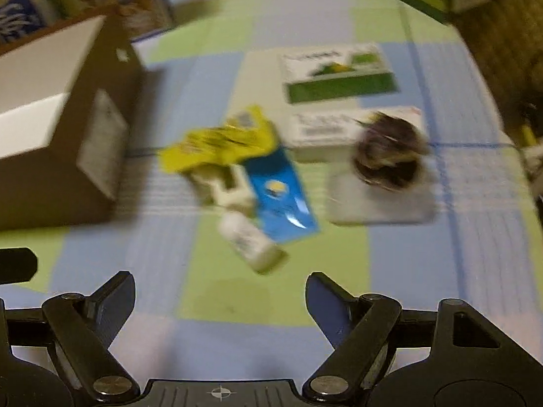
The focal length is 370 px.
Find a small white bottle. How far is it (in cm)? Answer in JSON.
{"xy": [258, 250], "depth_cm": 27.7}
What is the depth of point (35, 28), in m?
0.51
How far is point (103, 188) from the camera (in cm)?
35.4
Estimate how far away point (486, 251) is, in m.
0.24
